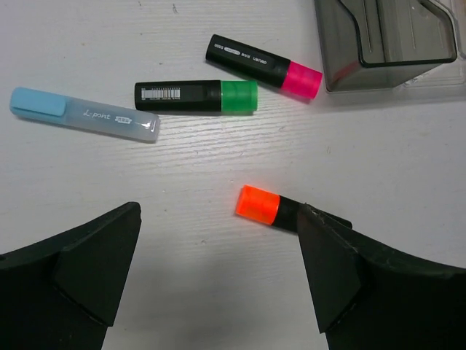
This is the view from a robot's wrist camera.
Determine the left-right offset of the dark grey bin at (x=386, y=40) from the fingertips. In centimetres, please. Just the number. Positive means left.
-12
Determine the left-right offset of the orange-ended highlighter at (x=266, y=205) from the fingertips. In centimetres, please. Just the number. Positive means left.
-4
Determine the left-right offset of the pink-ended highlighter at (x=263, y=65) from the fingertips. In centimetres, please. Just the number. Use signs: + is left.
-4
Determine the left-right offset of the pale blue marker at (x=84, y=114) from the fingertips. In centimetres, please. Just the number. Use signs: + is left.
11
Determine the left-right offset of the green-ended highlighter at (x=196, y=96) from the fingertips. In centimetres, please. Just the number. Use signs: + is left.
2
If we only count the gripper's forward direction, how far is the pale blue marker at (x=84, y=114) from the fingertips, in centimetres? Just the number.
10
